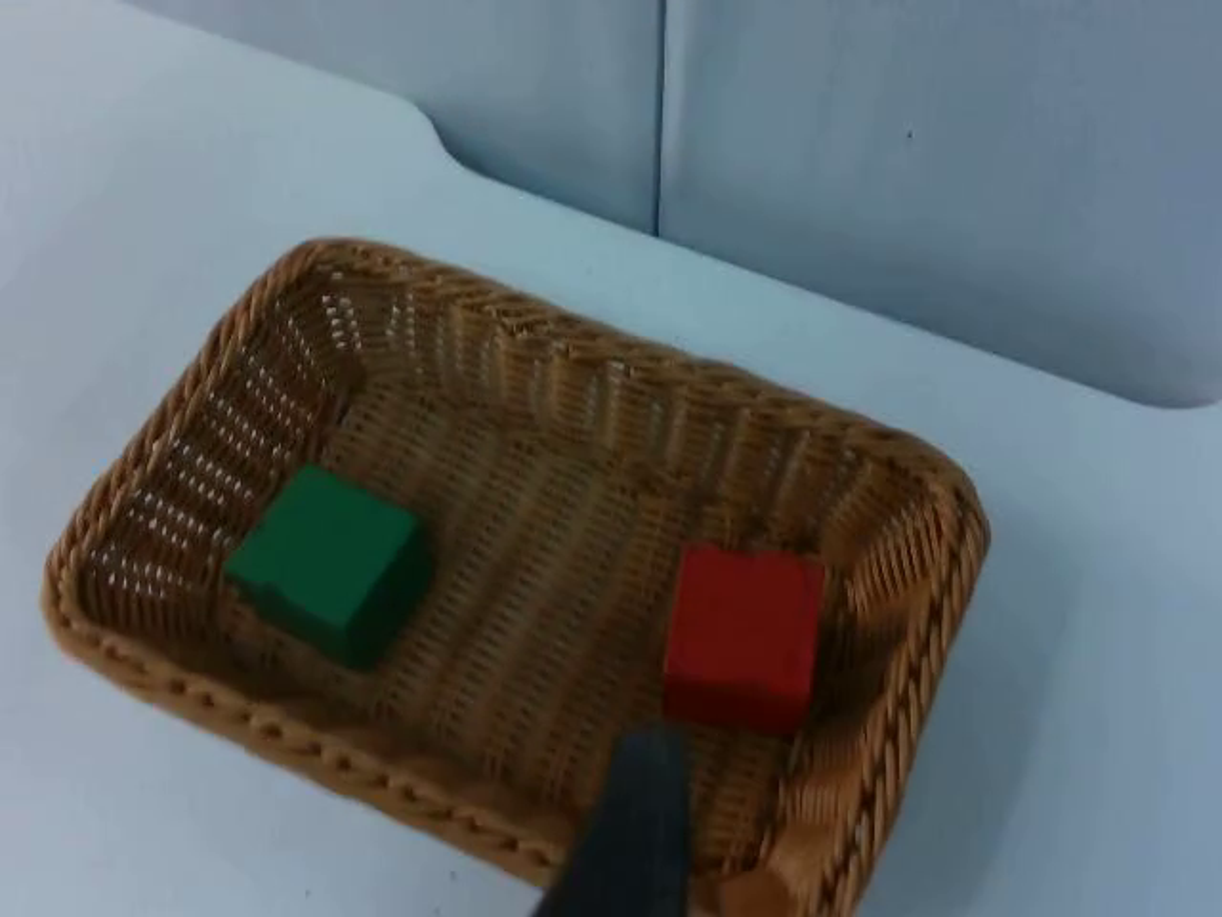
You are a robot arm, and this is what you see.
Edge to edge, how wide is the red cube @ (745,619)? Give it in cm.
approx. 4.7 cm

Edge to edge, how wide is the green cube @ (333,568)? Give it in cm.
approx. 6.5 cm

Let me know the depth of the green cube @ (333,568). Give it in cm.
approx. 40.3 cm

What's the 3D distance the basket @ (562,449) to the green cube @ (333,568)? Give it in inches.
approx. 4.6 in

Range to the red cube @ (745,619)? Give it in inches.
approx. 15.4 in

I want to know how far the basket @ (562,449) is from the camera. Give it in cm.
approx. 47.9 cm

